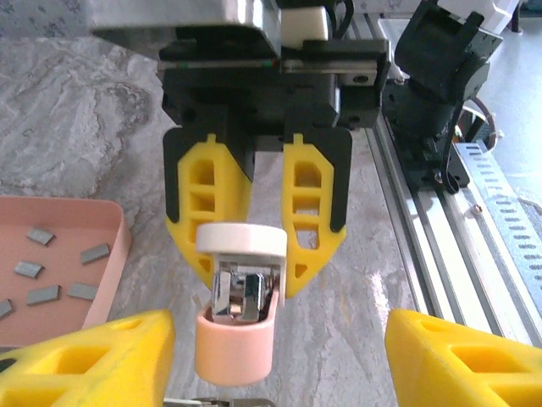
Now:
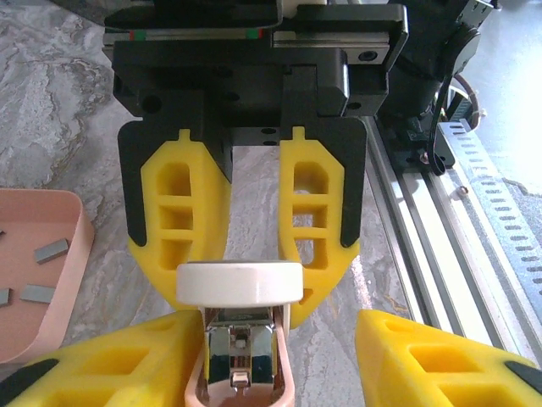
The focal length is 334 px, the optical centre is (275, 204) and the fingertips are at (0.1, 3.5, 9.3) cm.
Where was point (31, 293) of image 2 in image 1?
[77, 290]
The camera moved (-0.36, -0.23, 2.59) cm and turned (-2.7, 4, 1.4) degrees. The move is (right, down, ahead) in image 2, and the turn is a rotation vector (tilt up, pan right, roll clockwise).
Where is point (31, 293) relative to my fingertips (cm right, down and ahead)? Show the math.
Match in image 1: (77, 290)
Lens distortion: small
With the camera's turn undone = (77, 290) rotated by (2.7, -4, -1.4) degrees = (49, 282)
Shift in x = 49 - 31 = 18 px
Pixels from centre = 49 - 275 = -226 px
Depth = (focal length * move right - pixels from centre * move ahead) / shift = (334 * (-0.36) - (-226) * 2.59) / 18 = (-120.24 - (-585.34)) / 18 = 465.1 / 18 = 25.8 cm
Right of the camera: about -19.1 cm
Down from the camera: about 7.0 cm
Offset = (right, down, depth) - fingertips = (-19.1, 7.0, 25.8) - (0.1, 3.5, 9.3) = (-19.2, 3.5, 16.5) cm
Between the fingers? no
